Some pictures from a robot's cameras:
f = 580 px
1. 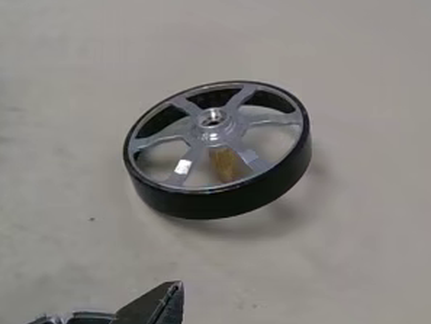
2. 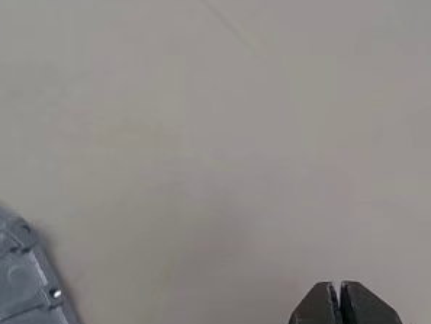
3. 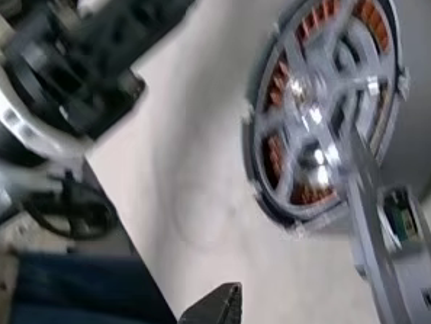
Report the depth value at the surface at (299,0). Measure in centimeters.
Around 18.8 cm
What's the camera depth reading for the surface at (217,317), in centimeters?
Around 8.3 cm
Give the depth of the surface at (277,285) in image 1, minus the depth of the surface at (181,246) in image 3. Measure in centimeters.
-10.9 cm
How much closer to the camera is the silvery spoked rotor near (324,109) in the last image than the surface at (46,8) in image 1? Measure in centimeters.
17.4 cm
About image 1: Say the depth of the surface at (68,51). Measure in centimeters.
Around 30.8 cm
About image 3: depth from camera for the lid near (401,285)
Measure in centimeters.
Around 9.8 cm
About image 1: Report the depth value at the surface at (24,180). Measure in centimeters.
Around 23.7 cm
